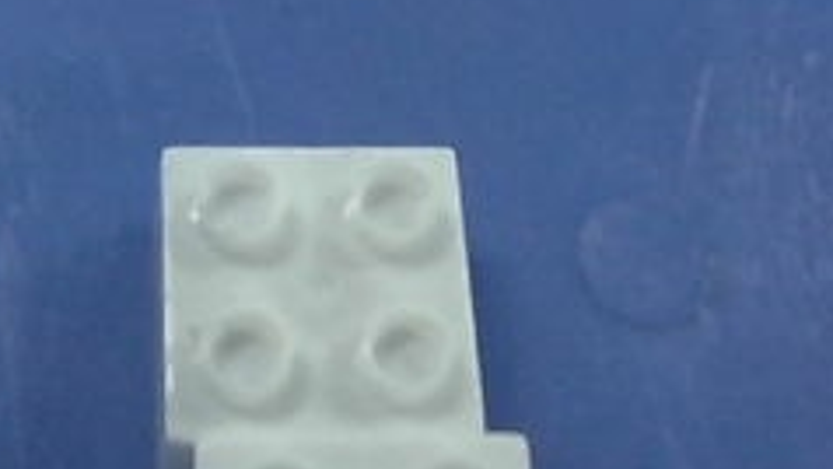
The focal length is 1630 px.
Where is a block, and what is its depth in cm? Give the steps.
Pixel: (313, 264)
Endpoints: (166, 316), (470, 316)
Apparent size = 470 - 166 = 304 px
Physical size ≈ 3.1 cm
Distance = focal length * physical size / apparent size = 1630 * 3.1 / 304 = 16.6 cm
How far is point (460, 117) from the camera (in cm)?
20.1
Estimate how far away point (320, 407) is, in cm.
16.2
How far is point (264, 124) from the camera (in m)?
0.199
